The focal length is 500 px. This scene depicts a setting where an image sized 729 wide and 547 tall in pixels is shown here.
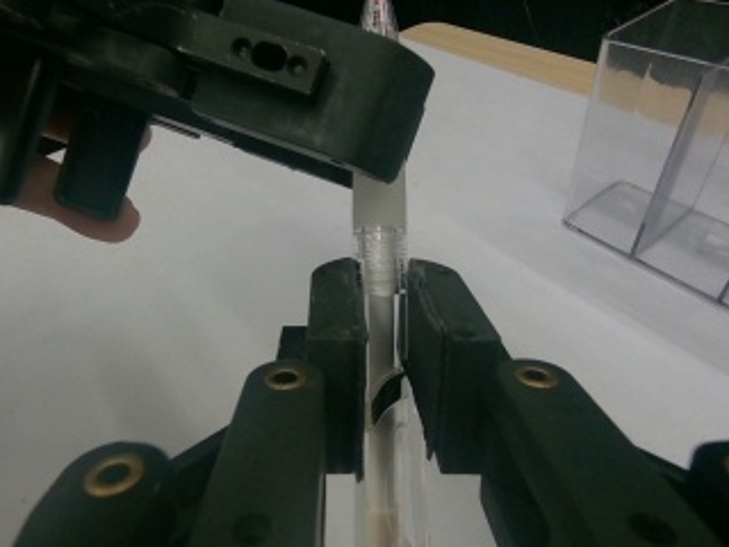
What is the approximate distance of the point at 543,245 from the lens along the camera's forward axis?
10.77 inches

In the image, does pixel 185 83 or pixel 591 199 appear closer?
pixel 185 83

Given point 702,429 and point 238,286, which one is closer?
point 702,429

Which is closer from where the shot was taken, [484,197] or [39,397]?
[39,397]

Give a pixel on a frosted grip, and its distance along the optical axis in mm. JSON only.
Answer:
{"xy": [379, 245], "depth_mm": 88}

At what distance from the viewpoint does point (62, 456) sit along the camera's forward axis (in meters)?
0.205

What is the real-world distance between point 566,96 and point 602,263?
0.184 m

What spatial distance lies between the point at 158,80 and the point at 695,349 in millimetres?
234

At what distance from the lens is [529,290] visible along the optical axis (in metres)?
0.252

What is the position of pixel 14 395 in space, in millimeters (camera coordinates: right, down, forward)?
(-170, 59, 229)

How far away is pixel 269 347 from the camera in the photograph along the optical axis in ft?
0.784

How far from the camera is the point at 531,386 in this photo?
0.224 ft

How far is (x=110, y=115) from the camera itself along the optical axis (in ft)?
0.454

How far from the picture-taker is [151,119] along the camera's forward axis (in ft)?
0.480

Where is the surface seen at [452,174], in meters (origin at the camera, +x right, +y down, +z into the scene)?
(0.057, -0.065, 0.328)

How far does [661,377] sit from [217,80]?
21.1 cm

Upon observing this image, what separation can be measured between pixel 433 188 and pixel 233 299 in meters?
0.145

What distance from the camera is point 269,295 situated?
0.869 feet
